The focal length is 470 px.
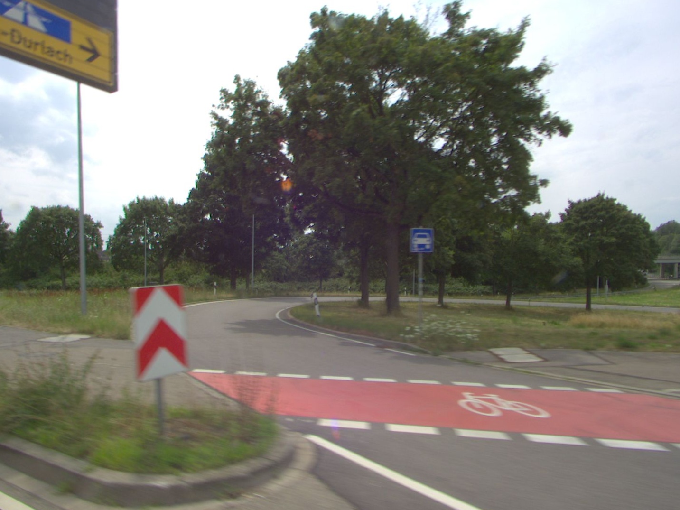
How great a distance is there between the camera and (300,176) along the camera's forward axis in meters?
18.4

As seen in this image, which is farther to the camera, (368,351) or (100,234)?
(100,234)

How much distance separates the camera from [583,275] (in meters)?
55.2

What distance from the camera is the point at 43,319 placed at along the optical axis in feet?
41.0

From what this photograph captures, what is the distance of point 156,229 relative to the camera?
56.1m

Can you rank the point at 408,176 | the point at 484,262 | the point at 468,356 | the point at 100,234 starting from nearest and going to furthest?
the point at 468,356 < the point at 408,176 < the point at 484,262 < the point at 100,234

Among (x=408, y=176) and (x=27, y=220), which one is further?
(x=27, y=220)

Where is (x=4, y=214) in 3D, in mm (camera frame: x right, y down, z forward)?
(-40898, -4818, 53970)

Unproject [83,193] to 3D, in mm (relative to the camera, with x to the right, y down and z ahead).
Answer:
(-8050, -1866, 14156)

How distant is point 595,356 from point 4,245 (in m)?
61.3

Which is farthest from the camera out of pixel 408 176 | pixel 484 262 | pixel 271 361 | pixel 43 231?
pixel 43 231

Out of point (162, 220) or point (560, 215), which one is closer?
point (162, 220)

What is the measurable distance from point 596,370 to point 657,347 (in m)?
2.67

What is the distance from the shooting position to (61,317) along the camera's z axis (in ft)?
42.4

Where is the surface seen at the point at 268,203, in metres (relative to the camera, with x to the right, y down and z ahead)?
(-3.04, -2.09, 19.58)

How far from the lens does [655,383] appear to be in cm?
815

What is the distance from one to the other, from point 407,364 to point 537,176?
38.8ft

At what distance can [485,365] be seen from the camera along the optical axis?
1001cm

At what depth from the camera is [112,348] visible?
9243 millimetres

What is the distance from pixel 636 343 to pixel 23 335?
14115 mm

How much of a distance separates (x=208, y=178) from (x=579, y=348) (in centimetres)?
4103

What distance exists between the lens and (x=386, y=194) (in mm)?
25900

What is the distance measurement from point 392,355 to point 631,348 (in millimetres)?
5238
